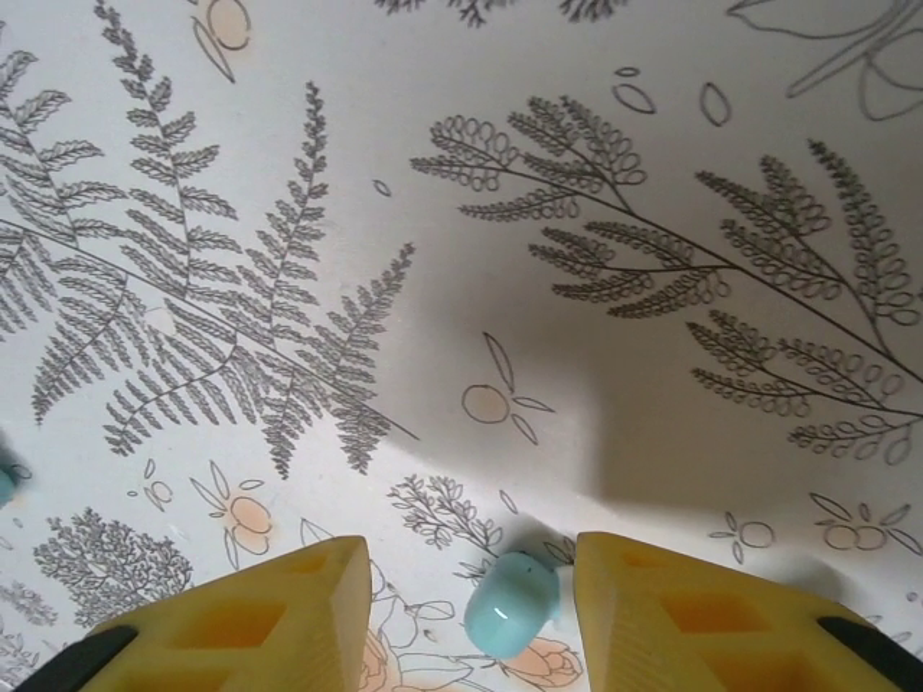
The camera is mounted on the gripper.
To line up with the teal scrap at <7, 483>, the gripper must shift left.
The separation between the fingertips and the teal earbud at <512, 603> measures 1.9 cm.
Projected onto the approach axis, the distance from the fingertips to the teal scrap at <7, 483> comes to 4.8 cm.
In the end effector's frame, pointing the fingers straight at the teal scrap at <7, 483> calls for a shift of 12.0 cm left and 2.2 cm down.
